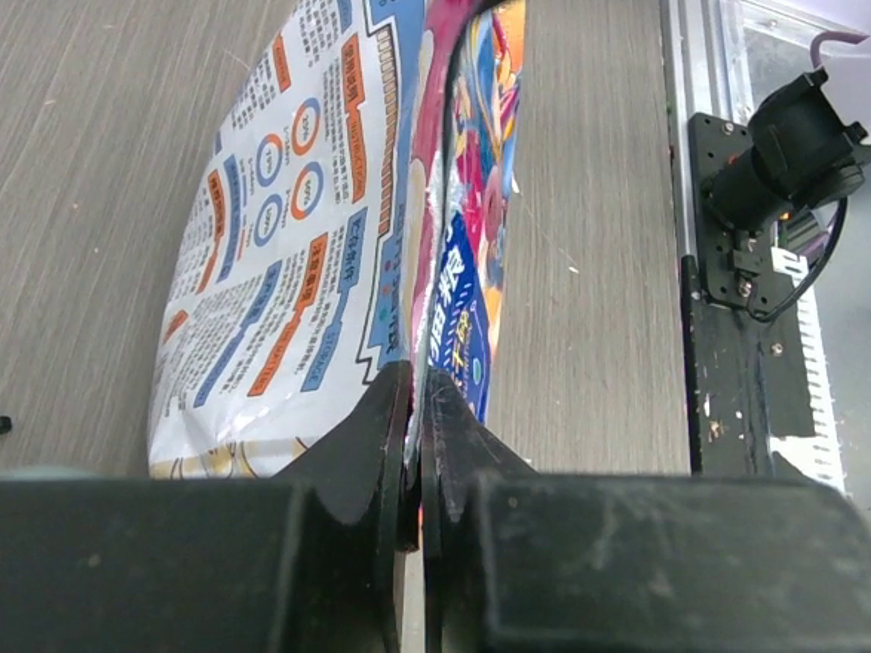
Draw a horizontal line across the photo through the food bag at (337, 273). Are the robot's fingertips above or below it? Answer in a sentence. The robot's fingertips appear below the food bag at (337, 273) in the photo.
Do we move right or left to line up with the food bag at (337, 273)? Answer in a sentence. Aligning the TCP with the food bag requires a shift to the left.
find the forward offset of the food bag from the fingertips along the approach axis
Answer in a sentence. To be level with the food bag, the gripper must still advance 2.3 inches.
